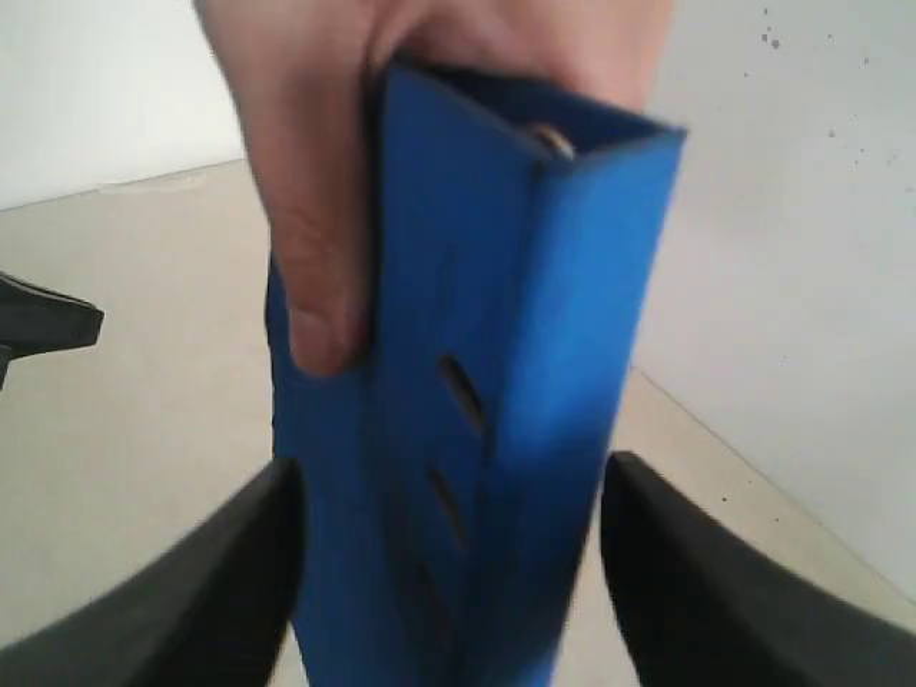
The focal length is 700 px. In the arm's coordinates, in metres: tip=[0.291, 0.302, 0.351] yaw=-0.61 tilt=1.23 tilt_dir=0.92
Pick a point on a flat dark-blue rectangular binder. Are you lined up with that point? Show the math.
Flat dark-blue rectangular binder: at (487, 359)
Where the gripper would land, going straight down: below the image
Gap right in the image ~ -0.004 m
Gap up in the image ~ -0.011 m (as if seen from straight overhead; perspective puts the point's pixel above the landing spot)
Image right, in the arm's axes = (cos(yaw), sin(yaw)) = (cos(-0.61), sin(-0.61)) = (0.820, -0.573)
Image up, in the arm's axes = (-sin(yaw), cos(yaw)) = (0.573, 0.820)
Move = gap right * image right + gap up * image up = -0.004 * (0.820, -0.573) + (-0.011) * (0.573, 0.820) = (-0.010, -0.007) m
New position = tip + move = (0.291, 0.302) + (-0.010, -0.007) = (0.281, 0.295) m
Distance to move = sqrt((-0.010)**2 + (-0.007)**2) = 0.012 m
Lined up (within 0.02 m)? 0.012 < 0.02, so yes
